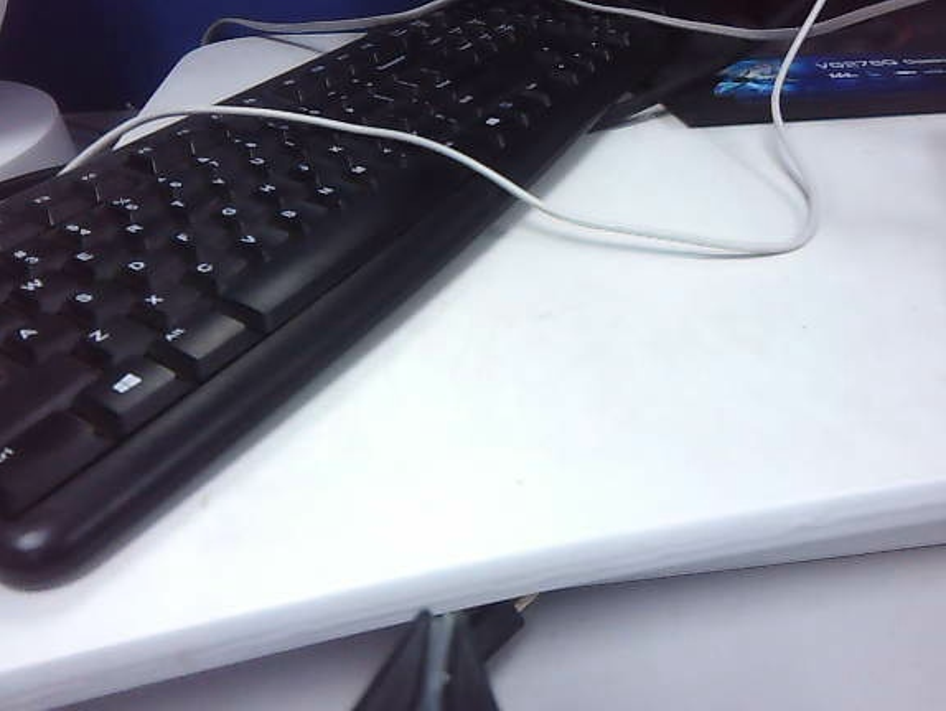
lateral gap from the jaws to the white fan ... left 23.4cm
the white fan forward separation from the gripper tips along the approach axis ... 29.7cm
